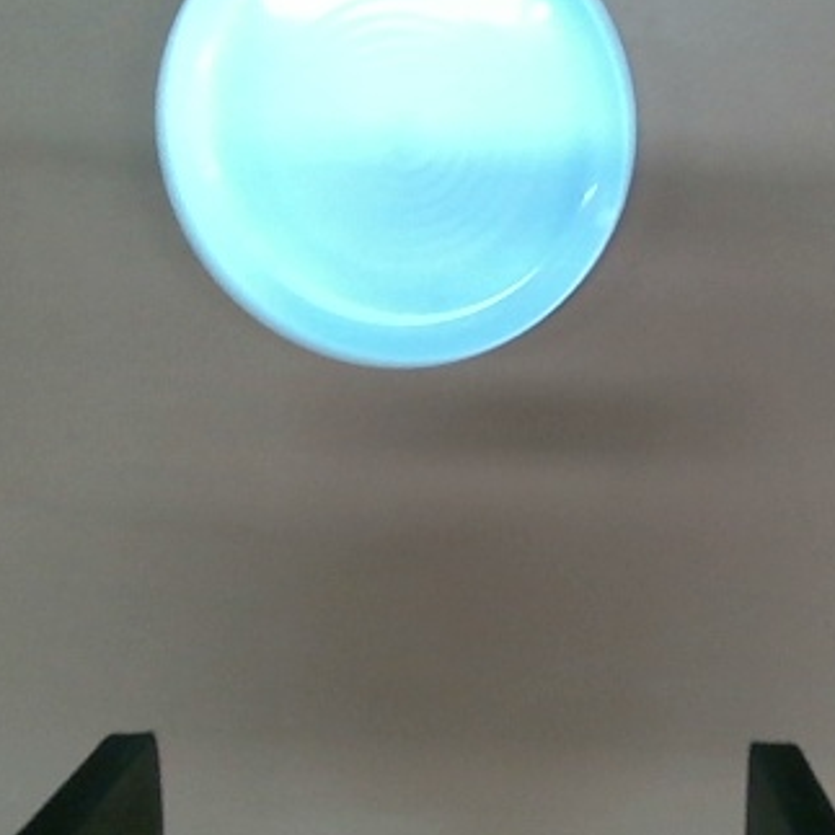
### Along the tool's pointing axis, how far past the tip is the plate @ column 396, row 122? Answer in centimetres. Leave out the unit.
26.2

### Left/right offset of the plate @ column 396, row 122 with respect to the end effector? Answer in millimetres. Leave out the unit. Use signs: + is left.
41

